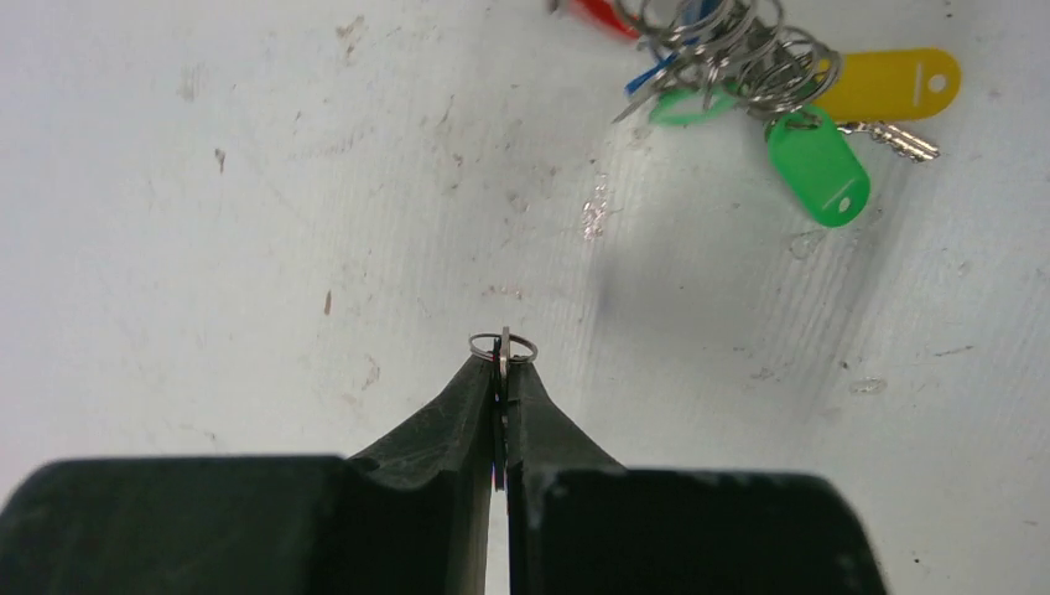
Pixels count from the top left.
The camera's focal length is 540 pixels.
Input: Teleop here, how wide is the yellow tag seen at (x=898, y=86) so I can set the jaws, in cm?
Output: 2.1 centimetres
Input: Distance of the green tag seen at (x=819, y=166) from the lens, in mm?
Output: 183 millimetres
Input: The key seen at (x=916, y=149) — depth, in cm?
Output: 18.0 centimetres
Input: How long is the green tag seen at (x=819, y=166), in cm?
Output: 4.3 centimetres
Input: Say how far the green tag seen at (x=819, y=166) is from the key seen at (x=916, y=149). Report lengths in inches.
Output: 1.3 inches
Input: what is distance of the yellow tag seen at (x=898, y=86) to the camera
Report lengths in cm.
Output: 17.0 centimetres
